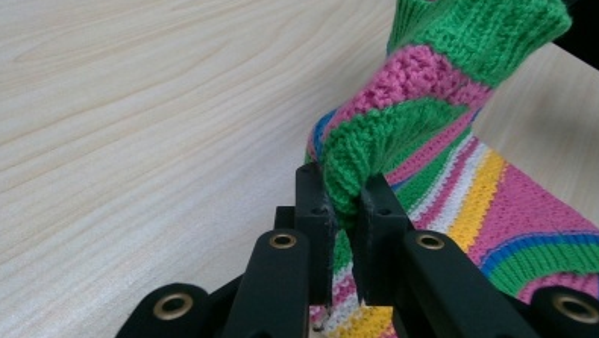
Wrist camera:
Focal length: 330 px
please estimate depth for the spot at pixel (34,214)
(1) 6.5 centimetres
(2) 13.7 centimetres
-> 2
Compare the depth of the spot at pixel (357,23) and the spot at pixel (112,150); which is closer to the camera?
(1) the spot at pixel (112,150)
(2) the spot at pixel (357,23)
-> 1
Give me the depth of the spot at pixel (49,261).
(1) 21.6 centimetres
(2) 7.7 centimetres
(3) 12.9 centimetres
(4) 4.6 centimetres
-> 3
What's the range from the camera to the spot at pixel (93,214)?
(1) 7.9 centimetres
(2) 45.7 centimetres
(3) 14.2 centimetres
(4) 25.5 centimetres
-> 3
